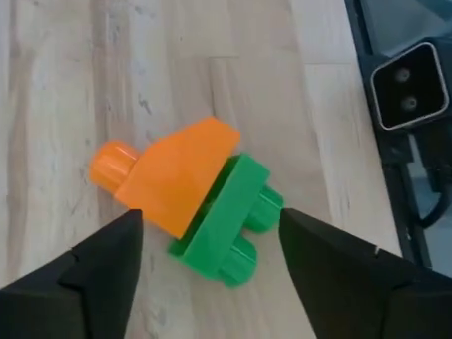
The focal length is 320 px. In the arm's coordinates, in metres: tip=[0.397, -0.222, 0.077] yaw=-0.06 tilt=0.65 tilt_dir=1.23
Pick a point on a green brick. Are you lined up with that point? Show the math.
Green brick: pixel (228, 219)
Going straight down, the gripper lands at: (182, 228)
Offset right in the image ≈ 0.024 m
Offset up in the image ≈ 0.005 m
Image right, in the arm's axes = (cos(yaw), sin(yaw)) = (cos(-0.06), sin(-0.06)) = (0.998, -0.060)
Image up, in the arm's axes = (-sin(yaw), cos(yaw)) = (0.060, 0.998)
Move = offset right * image right + offset up * image up = 0.024 * (0.998, -0.060) + 0.005 * (0.060, 0.998) = (0.024, 0.004) m
New position = tip + move = (0.397, -0.222) + (0.024, 0.004) = (0.421, -0.218) m
Length of the move = sqrt(0.024^2 + 0.004^2) = 0.024 m
Lined up (within 0.02 m)? 0.024 >= 0.02, so no
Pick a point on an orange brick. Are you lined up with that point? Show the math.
Orange brick: pixel (169, 175)
Going straight down, the gripper lands at: (182, 228)
Offset right in the image ≈ -0.007 m
Offset up in the image ≈ 0.026 m
Image right, in the arm's axes = (cos(yaw), sin(yaw)) = (cos(-0.06), sin(-0.06)) = (0.998, -0.060)
Image up, in the arm's axes = (-sin(yaw), cos(yaw)) = (0.060, 0.998)
Move = offset right * image right + offset up * image up = -0.007 * (0.998, -0.060) + 0.026 * (0.060, 0.998) = (-0.005, 0.026) m
New position = tip + move = (0.397, -0.222) + (-0.005, 0.026) = (0.392, -0.196) m
Length of the move = sqrt((-0.005)^2 + 0.026^2) = 0.026 m
Lined up (within 0.02 m)? 0.026 >= 0.02, so no
